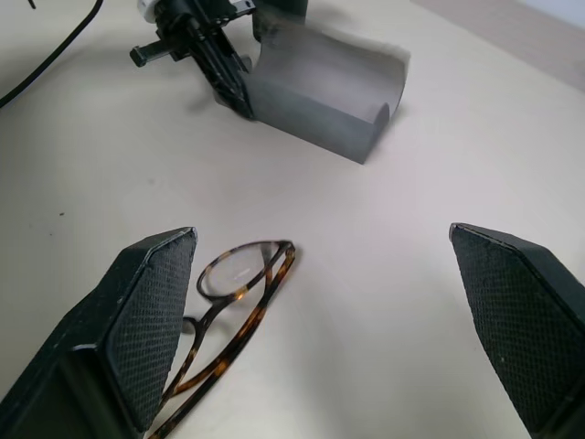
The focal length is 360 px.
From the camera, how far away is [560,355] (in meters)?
0.061

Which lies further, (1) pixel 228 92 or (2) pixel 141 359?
(1) pixel 228 92

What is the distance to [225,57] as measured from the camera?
304mm

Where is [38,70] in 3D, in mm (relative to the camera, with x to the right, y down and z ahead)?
(-239, -142, 343)

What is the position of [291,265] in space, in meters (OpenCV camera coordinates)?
(0.002, 0.029, 0.224)

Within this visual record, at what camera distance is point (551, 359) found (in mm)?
63

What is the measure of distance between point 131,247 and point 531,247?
0.280 ft

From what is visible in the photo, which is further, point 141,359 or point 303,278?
point 303,278

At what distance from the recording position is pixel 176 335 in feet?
0.276

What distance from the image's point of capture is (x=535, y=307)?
67mm

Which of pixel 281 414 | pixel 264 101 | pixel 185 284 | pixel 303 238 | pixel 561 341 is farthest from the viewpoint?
pixel 264 101

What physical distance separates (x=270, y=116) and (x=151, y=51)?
0.108 meters

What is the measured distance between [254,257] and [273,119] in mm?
143

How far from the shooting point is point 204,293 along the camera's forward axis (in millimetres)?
208

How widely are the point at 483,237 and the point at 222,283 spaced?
15.7 cm

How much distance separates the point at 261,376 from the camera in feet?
0.593

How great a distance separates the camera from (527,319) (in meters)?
0.069

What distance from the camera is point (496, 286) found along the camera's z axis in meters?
0.080

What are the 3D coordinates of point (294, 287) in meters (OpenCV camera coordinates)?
(0.004, 0.041, 0.214)

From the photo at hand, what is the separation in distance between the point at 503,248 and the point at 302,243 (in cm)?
16.2

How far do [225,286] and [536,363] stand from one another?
0.168 m

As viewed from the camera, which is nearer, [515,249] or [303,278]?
[515,249]

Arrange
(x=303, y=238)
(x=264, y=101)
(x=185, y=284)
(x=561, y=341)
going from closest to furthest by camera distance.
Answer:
(x=561, y=341)
(x=185, y=284)
(x=303, y=238)
(x=264, y=101)
